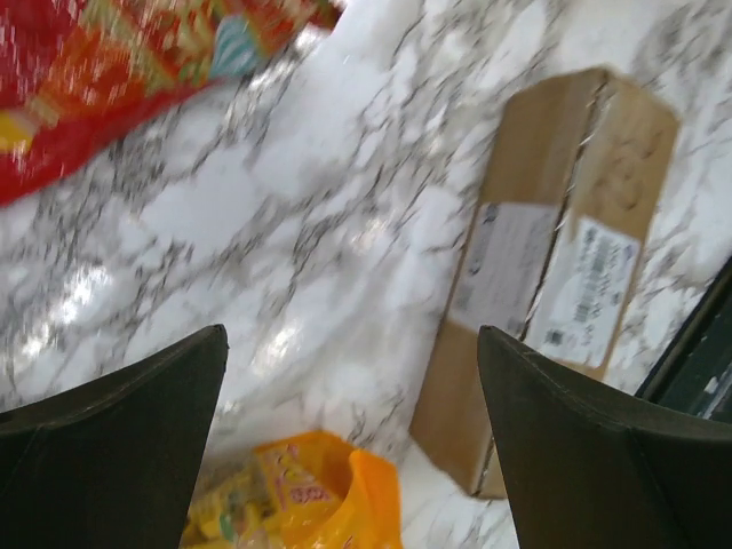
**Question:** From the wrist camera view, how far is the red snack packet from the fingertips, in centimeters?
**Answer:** 14.1 cm away.

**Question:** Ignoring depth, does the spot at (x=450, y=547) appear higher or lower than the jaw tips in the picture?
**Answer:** In the picture, the spot at (x=450, y=547) appears lower than the jaw tips.

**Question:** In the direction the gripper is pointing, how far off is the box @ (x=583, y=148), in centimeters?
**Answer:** Still 11.1 cm.

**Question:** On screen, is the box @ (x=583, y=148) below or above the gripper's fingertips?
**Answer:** The box @ (x=583, y=148) appears above the gripper's fingertips in the photo.

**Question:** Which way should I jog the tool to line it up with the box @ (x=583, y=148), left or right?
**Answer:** Going by the photo, right.

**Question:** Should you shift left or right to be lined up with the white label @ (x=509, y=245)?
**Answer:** Looks like right.

